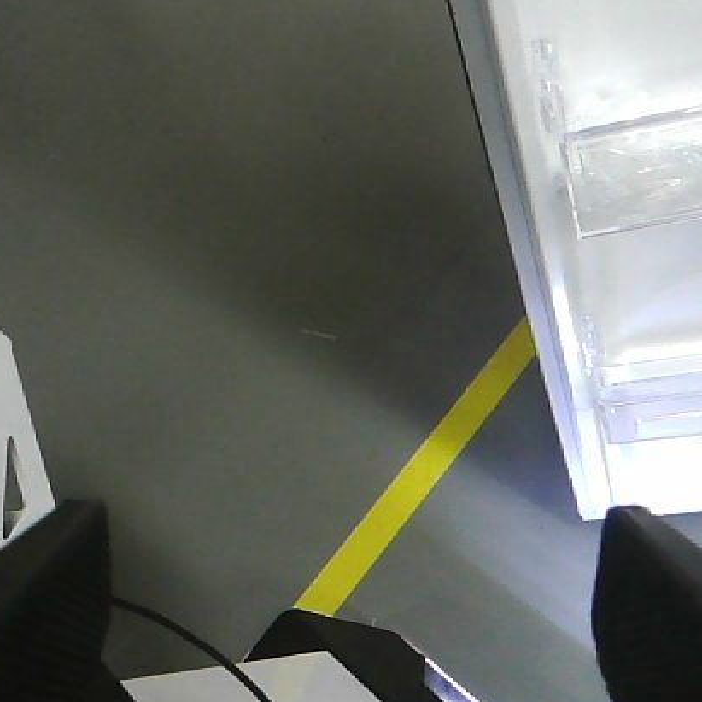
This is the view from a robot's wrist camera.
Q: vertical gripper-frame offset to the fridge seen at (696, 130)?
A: Up by 1.3cm
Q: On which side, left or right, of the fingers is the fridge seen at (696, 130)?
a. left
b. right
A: b.
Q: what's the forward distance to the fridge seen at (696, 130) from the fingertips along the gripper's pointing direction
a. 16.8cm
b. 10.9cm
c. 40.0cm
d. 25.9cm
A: c.
